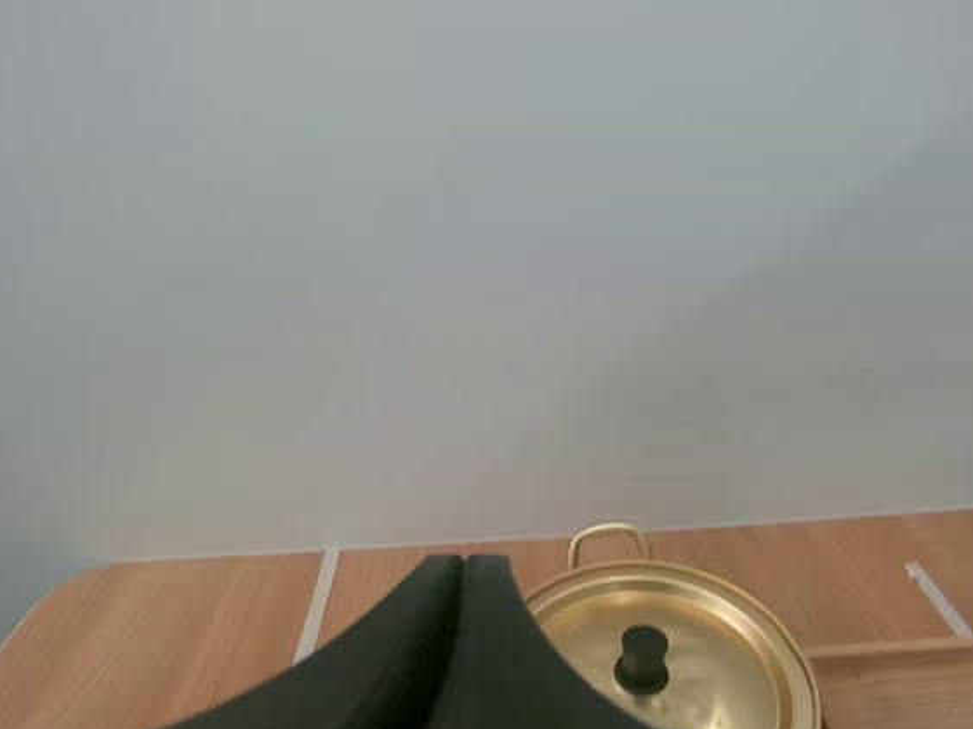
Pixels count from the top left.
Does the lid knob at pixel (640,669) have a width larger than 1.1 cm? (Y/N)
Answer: Y
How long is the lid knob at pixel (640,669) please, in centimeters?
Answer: 3.3 cm
